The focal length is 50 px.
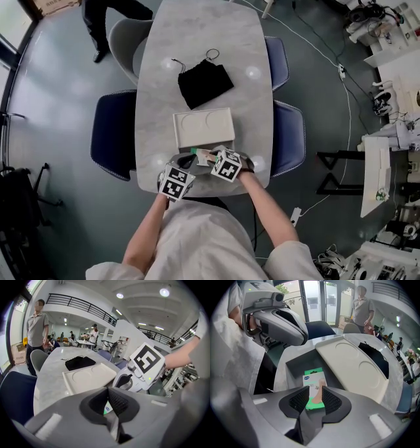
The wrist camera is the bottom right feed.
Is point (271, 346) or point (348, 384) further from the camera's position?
point (271, 346)

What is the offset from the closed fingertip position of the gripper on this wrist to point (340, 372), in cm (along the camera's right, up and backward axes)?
(6.6, 2.9, -0.4)

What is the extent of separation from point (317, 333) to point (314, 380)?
15.82 inches

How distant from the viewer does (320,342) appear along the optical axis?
163mm

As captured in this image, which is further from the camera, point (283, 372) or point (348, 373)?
point (283, 372)

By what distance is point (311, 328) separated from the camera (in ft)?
1.244

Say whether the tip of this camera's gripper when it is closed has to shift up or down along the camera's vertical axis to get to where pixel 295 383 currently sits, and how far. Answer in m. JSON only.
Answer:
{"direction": "down", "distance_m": 0.022}

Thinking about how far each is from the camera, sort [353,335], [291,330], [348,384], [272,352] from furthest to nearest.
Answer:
[272,352] > [353,335] > [348,384] > [291,330]

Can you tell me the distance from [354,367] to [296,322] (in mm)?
169

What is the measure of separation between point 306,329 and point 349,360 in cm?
13.3

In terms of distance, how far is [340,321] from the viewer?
188.1 centimetres

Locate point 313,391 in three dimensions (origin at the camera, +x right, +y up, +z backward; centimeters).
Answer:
(-0.5, -8.1, -12.4)

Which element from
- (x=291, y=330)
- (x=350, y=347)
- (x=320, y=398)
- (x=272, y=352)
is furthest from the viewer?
(x=272, y=352)

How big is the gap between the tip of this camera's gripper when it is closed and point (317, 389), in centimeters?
3.3

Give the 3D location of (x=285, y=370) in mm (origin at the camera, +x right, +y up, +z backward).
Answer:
(-88, -25, -133)

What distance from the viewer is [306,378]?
0.151 meters

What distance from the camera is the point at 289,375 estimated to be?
0.479ft

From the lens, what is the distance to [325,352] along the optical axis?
0.151 meters

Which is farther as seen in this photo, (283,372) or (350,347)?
(283,372)

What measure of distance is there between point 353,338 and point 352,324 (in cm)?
36.9

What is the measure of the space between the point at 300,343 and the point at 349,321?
9.523 feet

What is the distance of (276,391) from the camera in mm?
150

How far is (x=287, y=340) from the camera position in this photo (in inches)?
2.47

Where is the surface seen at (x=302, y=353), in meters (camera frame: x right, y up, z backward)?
(-0.069, 0.050, -0.256)

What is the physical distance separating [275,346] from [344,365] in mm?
2495

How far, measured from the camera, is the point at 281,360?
9.45 inches

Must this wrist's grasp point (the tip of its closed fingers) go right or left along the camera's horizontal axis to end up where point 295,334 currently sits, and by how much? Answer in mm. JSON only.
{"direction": "left", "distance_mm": 20}
